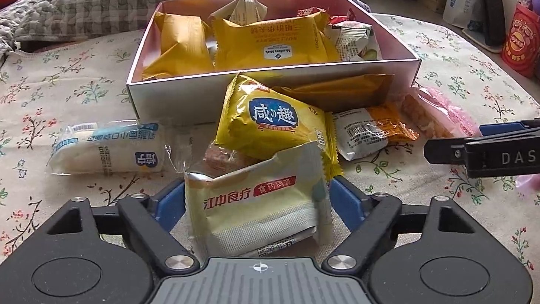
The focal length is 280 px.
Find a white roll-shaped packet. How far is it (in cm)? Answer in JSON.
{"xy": [109, 148], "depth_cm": 17.2}
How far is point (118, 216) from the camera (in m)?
0.08
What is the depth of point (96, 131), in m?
0.18
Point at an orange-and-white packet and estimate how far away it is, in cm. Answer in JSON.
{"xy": [369, 129], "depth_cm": 19.3}
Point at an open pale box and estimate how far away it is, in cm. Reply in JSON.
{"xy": [187, 99], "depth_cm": 19.9}
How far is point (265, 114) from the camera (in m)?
0.16
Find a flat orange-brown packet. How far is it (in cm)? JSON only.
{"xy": [339, 92], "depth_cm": 20.5}
